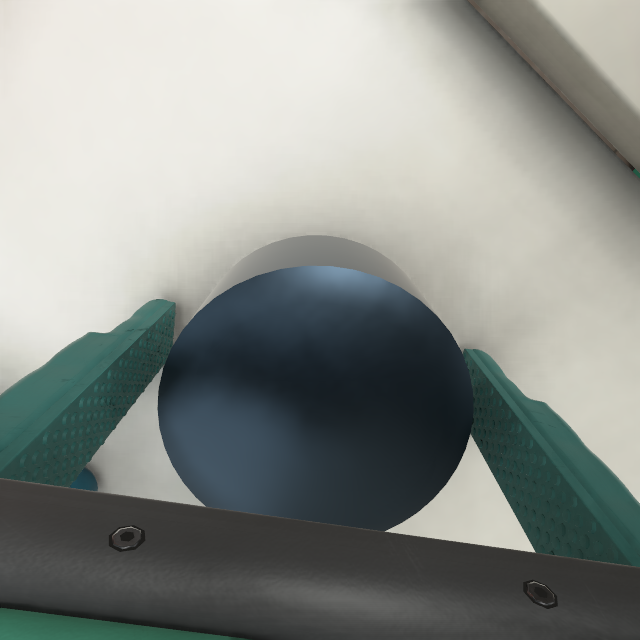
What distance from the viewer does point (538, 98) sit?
0.597 ft

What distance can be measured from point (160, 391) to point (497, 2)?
0.16 meters

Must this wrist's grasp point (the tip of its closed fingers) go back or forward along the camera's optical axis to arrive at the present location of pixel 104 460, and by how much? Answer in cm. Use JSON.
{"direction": "forward", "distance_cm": 2.3}

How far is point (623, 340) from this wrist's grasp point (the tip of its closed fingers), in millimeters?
134

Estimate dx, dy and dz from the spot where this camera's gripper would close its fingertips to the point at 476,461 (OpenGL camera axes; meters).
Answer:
(0.076, -0.054, -0.025)

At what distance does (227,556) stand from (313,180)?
0.15 metres

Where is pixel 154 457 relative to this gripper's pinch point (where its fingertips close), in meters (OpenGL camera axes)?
(-0.077, -0.052, -0.023)

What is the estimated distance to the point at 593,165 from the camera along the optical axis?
190 mm

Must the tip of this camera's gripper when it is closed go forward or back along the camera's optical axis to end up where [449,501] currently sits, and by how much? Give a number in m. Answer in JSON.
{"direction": "forward", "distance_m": 0.032}

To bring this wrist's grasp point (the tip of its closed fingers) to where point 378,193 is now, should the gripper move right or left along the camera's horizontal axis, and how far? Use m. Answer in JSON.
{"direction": "right", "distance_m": 0.024}

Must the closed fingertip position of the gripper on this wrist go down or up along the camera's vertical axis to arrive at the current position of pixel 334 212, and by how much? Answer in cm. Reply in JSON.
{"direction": "up", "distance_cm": 5.6}

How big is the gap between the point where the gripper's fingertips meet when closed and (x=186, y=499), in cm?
10.3

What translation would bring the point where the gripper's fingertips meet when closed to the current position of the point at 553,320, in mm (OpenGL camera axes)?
(102, 13, -2)

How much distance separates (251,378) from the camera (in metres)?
0.13

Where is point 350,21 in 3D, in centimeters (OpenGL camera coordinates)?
(1.1, 10.6, -17.3)

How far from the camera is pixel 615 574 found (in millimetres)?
76

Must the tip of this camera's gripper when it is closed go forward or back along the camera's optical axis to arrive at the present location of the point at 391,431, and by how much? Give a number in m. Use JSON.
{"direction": "back", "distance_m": 0.070}

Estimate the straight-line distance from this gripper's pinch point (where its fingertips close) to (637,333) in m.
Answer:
0.14

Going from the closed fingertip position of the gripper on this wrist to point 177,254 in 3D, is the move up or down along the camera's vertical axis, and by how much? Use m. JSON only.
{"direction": "up", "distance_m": 0.040}

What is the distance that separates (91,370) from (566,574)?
0.12 metres
